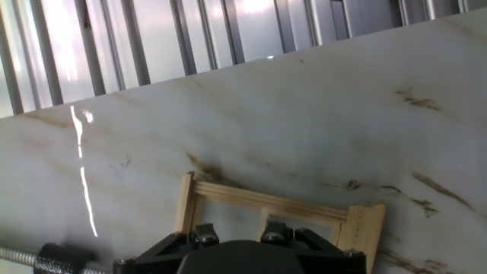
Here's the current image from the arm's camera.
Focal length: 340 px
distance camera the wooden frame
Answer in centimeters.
About 24.6 cm.
